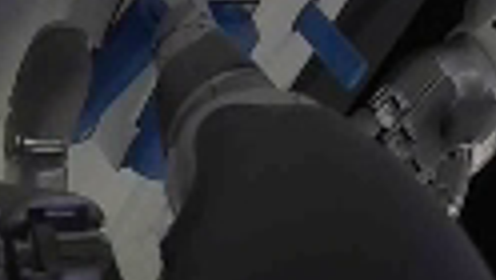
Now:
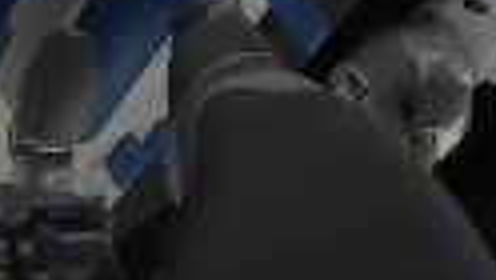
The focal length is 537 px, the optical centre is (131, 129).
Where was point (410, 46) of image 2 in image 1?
[446, 66]
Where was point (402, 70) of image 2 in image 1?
[438, 90]
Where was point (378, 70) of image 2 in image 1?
[415, 91]
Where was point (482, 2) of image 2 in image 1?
out of view
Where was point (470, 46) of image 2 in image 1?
out of view
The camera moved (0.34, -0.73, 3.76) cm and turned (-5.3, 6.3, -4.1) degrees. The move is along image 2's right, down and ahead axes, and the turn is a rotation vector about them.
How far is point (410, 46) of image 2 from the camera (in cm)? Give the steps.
In image 1: (446, 66)
Lens distortion: too large to triangulate
Estimated depth ≈ 35.6 cm
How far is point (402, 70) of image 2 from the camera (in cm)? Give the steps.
In image 1: (438, 90)
Lens distortion: too large to triangulate
Estimated depth ≈ 35.5 cm
